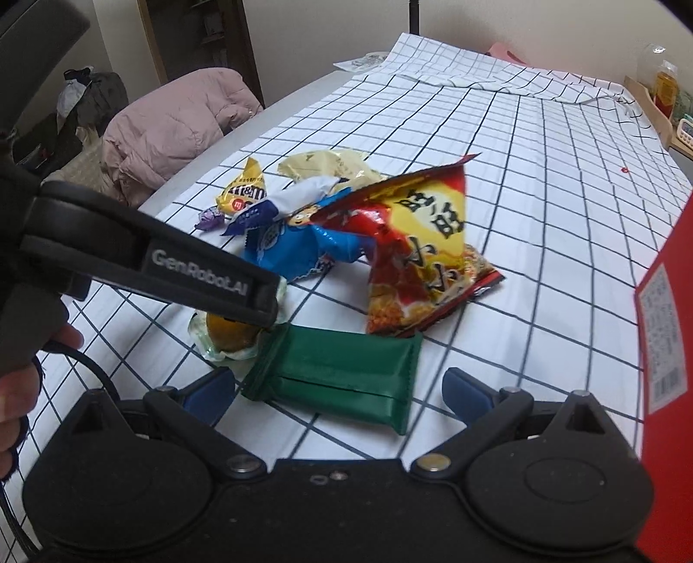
Q: Tell me whether the green packet is left or right of the egg in the image. Answer in JSON.
A: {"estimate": "right"}
Q: Is the green packet wider than 3 cm in width? Answer in JSON.
A: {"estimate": true}
